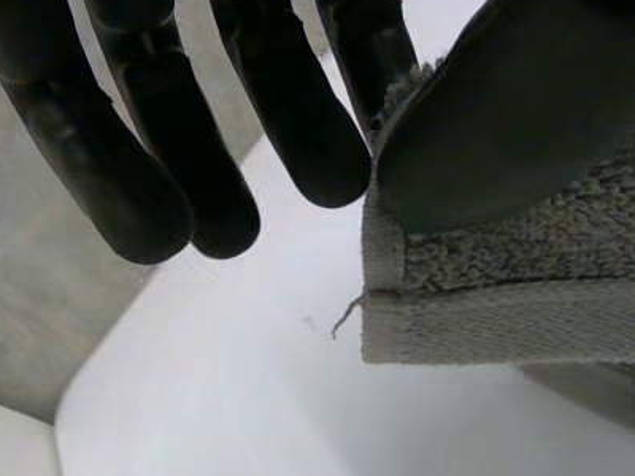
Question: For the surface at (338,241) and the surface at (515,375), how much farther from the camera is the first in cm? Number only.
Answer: 15.3

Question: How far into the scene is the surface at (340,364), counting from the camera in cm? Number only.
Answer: 37.6

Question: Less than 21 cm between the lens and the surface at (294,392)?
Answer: no

